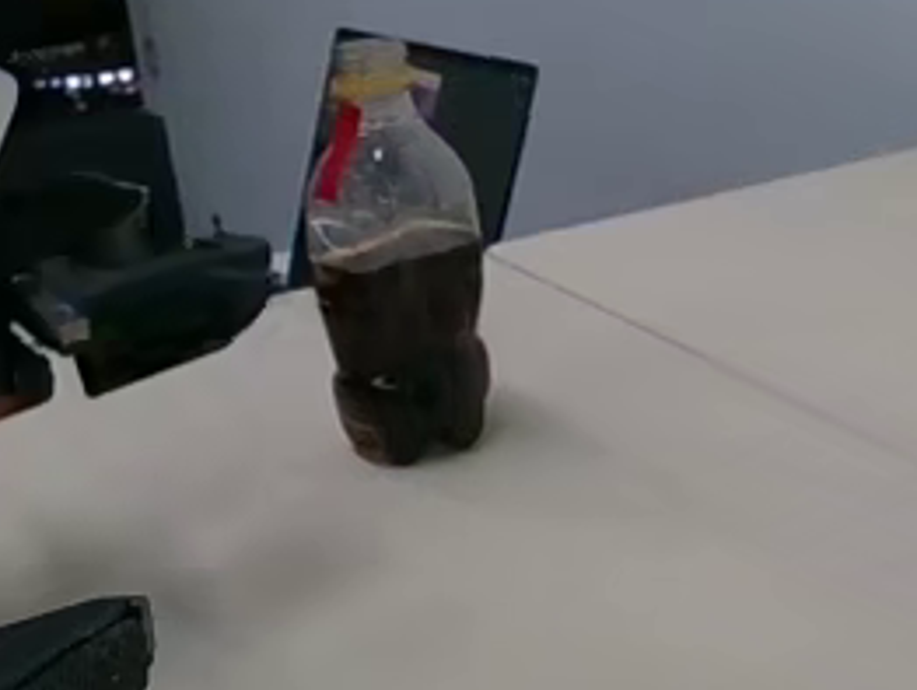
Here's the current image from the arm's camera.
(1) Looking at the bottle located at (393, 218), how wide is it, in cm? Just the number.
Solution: 6.1
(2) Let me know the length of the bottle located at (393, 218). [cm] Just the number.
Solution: 15.0
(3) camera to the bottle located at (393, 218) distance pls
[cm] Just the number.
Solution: 48.3
